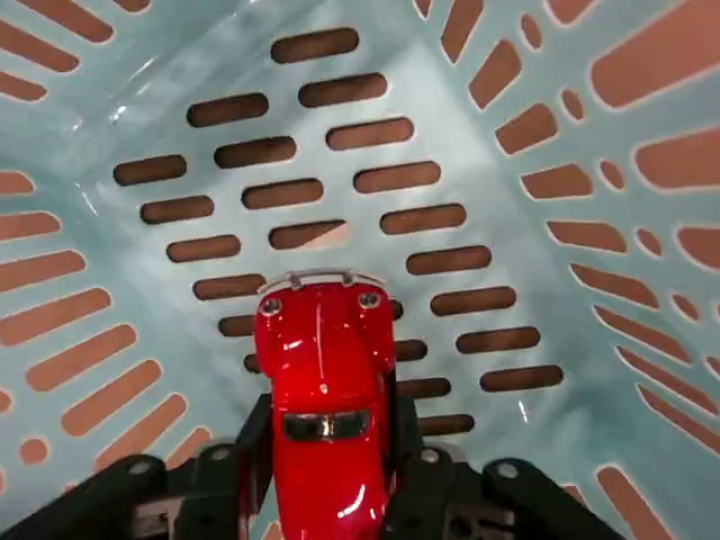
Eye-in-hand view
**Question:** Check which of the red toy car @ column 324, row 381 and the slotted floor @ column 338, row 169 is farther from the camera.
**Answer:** The slotted floor

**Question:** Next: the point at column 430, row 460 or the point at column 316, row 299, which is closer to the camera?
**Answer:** The point at column 430, row 460

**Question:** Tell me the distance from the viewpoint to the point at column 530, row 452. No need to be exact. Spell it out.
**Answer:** Twenty-one centimetres

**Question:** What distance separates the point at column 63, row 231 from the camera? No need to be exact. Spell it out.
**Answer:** Nineteen centimetres

